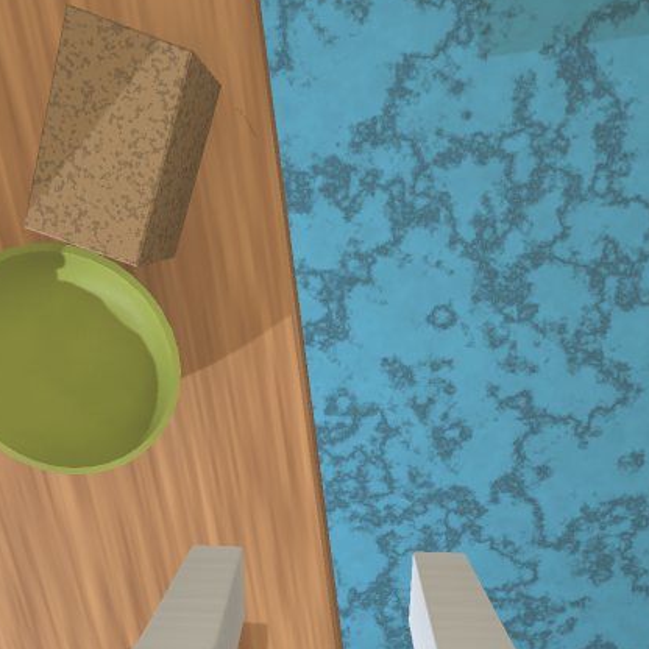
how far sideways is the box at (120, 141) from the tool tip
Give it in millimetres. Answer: 67 mm to the left
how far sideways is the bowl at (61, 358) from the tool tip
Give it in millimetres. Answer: 117 mm to the left
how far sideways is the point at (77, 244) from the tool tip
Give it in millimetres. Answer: 85 mm to the left
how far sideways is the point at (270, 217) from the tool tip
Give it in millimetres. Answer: 25 mm to the left
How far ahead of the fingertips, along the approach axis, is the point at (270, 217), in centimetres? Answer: 13.5 cm
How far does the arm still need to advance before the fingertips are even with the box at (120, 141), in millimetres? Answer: 90 mm
